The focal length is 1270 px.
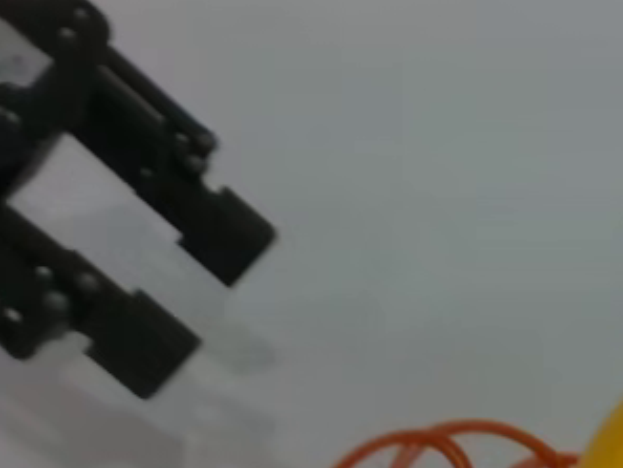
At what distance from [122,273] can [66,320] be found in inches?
4.92

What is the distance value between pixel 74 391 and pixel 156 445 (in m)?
0.03

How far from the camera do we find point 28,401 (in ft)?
1.09

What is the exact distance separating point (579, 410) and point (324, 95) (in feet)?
0.51

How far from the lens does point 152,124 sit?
288 mm

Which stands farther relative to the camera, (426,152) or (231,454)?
(426,152)

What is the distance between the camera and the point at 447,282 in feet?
1.31

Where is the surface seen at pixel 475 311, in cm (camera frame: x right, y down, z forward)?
(5.1, 2.4, 39.1)

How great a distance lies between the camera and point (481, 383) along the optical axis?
0.37 metres

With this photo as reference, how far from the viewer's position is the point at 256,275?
384mm

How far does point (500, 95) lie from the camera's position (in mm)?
484

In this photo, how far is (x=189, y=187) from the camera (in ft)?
0.97

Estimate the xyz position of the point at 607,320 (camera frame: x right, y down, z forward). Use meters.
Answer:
(0.094, 0.027, 0.400)

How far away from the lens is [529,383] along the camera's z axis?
1.219 ft

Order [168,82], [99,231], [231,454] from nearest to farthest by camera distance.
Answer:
[231,454], [99,231], [168,82]

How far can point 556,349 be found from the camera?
385 mm

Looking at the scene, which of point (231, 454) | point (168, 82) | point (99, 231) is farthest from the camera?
point (168, 82)

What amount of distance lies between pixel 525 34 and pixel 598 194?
0.10 metres

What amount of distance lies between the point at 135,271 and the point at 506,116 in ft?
0.56

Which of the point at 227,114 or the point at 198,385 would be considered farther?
the point at 227,114

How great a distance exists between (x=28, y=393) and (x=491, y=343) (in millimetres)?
138

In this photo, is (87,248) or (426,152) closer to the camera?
(87,248)

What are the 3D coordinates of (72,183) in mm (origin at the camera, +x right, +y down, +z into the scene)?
(-74, -16, 398)
